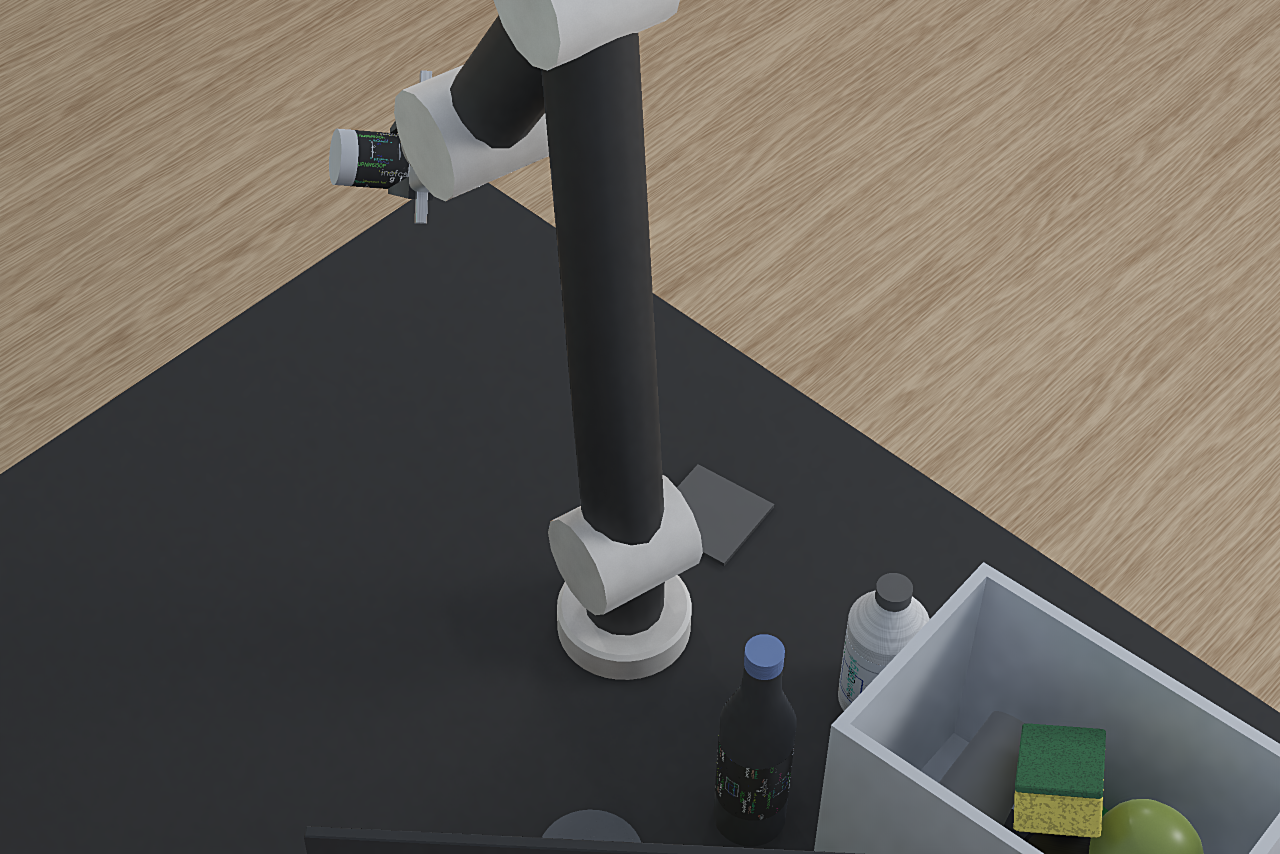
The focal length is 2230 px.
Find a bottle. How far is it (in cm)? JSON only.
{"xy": [755, 749], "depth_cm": 172.4}
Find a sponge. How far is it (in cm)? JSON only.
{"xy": [1060, 780], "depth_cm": 162.5}
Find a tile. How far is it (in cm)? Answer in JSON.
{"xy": [722, 512], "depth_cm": 205.7}
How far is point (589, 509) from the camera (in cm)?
182.6
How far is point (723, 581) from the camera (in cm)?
201.0
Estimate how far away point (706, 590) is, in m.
2.003
